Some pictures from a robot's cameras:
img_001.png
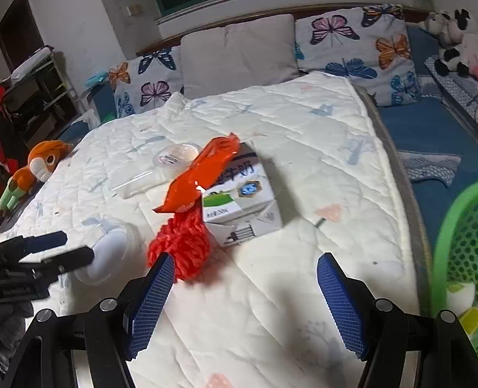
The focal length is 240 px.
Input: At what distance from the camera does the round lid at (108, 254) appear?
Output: roughly 26.7 cm
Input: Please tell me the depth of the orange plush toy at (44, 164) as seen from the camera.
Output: roughly 51.9 cm
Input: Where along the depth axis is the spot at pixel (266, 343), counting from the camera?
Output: roughly 15.5 cm
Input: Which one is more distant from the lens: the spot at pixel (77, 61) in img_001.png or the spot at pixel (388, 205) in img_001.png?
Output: the spot at pixel (77, 61) in img_001.png
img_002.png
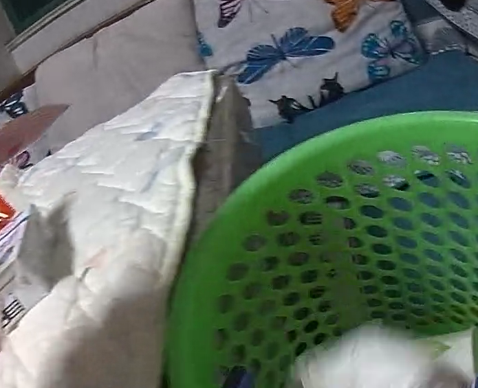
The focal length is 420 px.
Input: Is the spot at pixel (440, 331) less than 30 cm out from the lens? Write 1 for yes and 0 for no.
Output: 0
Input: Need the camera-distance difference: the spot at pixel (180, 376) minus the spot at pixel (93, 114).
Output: roughly -104.5 cm
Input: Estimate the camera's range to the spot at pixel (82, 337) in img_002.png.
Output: roughly 25.2 cm
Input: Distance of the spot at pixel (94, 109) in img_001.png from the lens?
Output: roughly 151.7 cm
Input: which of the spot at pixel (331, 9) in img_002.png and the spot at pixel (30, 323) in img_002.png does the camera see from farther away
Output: the spot at pixel (331, 9) in img_002.png
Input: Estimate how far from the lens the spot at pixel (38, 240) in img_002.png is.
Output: roughly 34.5 cm
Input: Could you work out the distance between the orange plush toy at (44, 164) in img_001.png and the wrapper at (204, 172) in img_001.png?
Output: roughly 60.2 cm
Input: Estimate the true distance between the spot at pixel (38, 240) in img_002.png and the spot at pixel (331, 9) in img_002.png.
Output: roughly 97.7 cm
